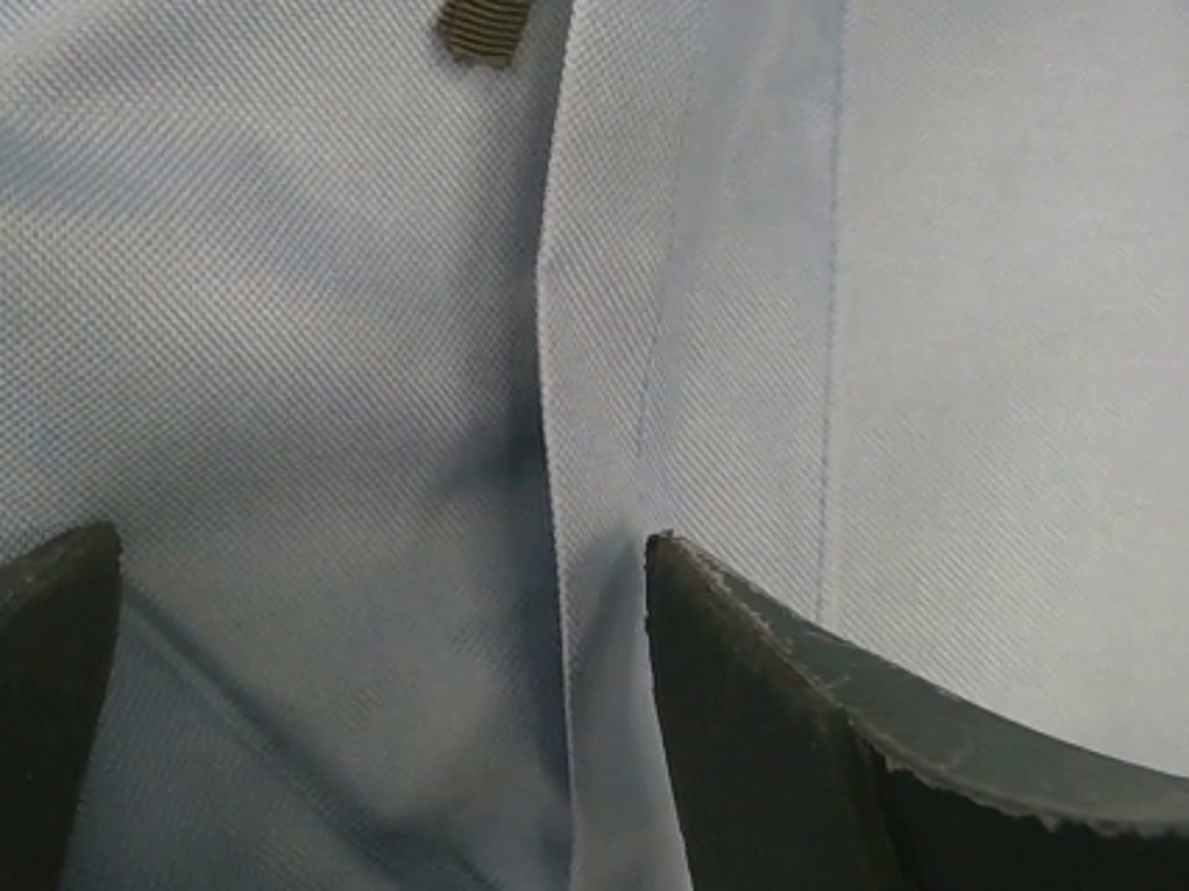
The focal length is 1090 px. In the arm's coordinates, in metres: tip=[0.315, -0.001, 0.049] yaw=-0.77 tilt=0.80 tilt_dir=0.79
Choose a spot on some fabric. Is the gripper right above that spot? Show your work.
Fabric: pixel (20, 174)
Going straight down, the gripper lands at: (379, 559)
Error right in the image ≈ -0.044 m
Error up in the image ≈ 0.051 m
Image right, in the arm's axes = (cos(yaw), sin(yaw)) = (cos(-0.77), sin(-0.77)) = (0.718, -0.696)
Image up, in the arm's axes = (-sin(yaw), cos(yaw)) = (0.696, 0.718)
Move = error right · image right + error up · image up = -0.044 · (0.718, -0.696) + 0.051 · (0.696, 0.718) = (0.004, 0.067) m
Target = tip + move = (0.315, -0.001) + (0.004, 0.067) = (0.319, 0.066) m
Length of the move = √(0.004² + 0.067²) = 0.067 m
Lined up (within 0.02 m)? 0.067 ≥ 0.02, so no
